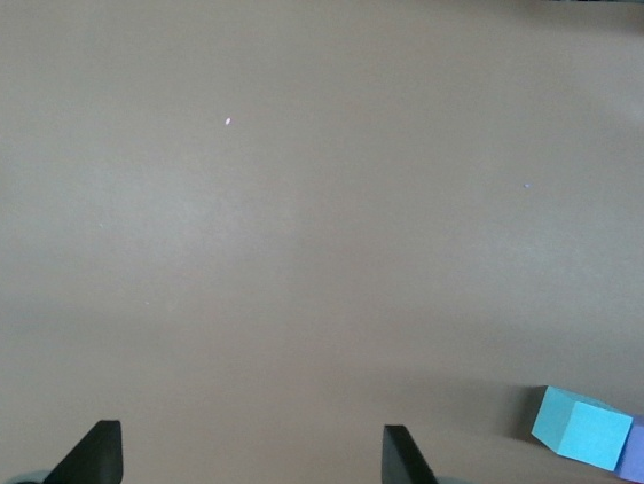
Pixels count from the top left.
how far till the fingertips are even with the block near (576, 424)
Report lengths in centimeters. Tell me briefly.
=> Something like 28.0 cm.
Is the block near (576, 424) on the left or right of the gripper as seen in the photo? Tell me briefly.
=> Right, no doubt.
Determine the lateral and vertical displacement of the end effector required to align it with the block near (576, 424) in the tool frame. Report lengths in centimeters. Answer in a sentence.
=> You'd move 31.4 cm to the right and 11.2 cm down.
